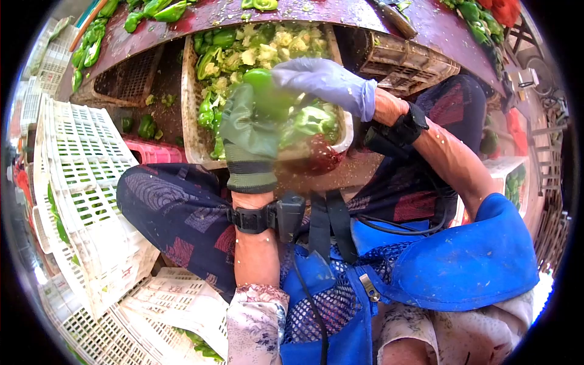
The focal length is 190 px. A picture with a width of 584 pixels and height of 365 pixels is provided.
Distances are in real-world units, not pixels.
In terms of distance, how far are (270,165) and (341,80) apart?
5.35 inches

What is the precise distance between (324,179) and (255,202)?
44.5cm

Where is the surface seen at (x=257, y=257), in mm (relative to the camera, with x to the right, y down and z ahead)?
(-46, 120, 237)

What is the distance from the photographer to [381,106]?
194 mm

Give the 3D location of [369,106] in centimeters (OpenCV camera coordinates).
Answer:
(9.2, -7.5, 19.6)

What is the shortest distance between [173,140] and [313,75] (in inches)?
27.10

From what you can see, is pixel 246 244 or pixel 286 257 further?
pixel 286 257

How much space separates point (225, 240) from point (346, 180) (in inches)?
19.24

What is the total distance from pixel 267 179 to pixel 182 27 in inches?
15.45

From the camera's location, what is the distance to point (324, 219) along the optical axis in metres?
0.29

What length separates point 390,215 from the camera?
0.873 feet

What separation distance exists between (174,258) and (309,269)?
21.0cm

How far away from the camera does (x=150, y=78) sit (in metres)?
0.61

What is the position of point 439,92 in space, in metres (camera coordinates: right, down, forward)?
(0.296, -0.155, 0.259)

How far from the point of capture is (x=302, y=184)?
0.64 m

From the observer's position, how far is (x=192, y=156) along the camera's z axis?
0.37 m

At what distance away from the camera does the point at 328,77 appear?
19.8cm

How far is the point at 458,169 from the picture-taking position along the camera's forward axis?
0.17 metres

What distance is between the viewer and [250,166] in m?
0.22
